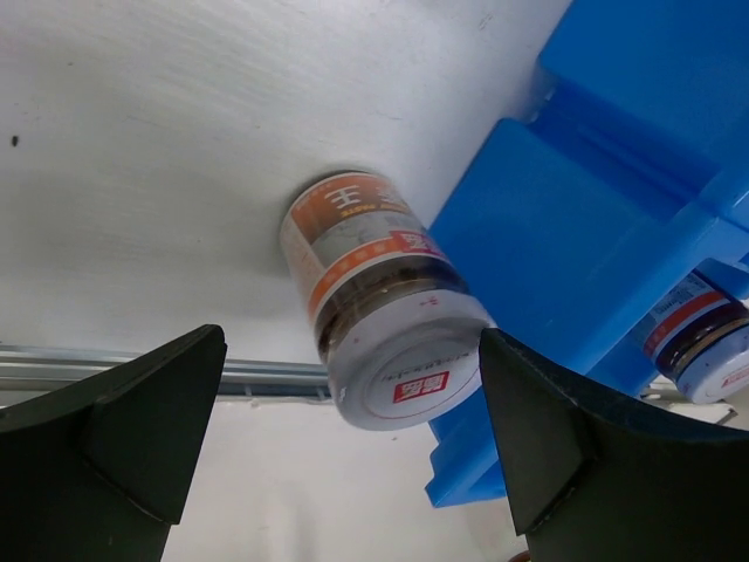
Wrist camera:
Operator: Before the grasp: does the jar fit within a 0.09 meters grip aperture? Return a boolean.
Robot: true
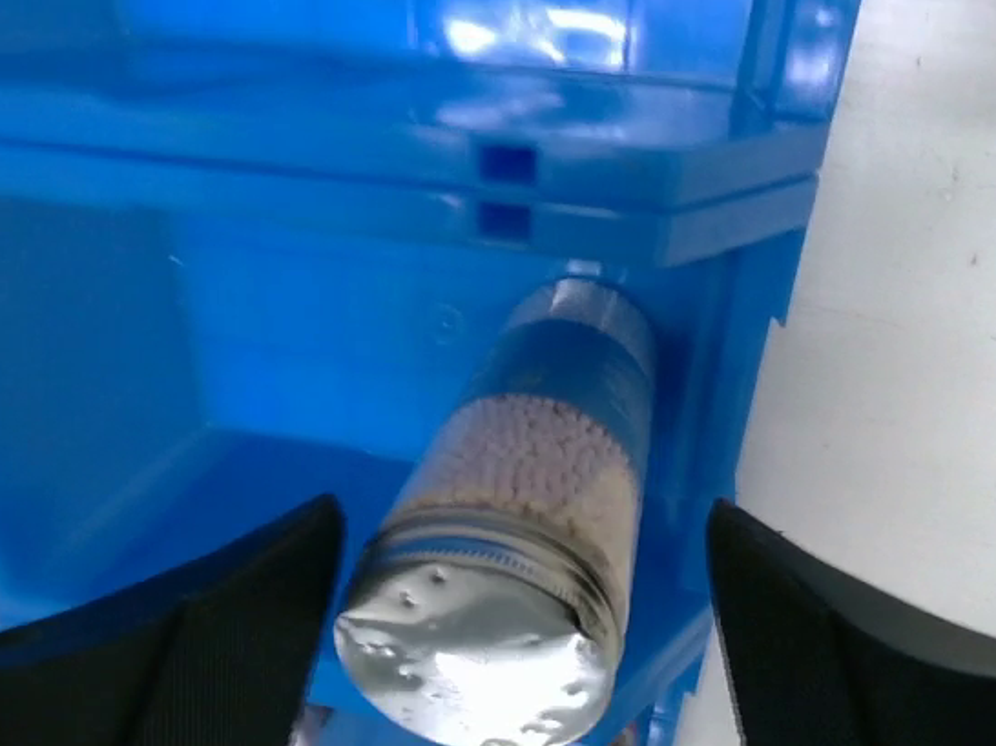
Operator: Before the grasp: does the silver-topped white cylinder bottle fit within a 0.02 meters grip aperture? Return a boolean.
Robot: false
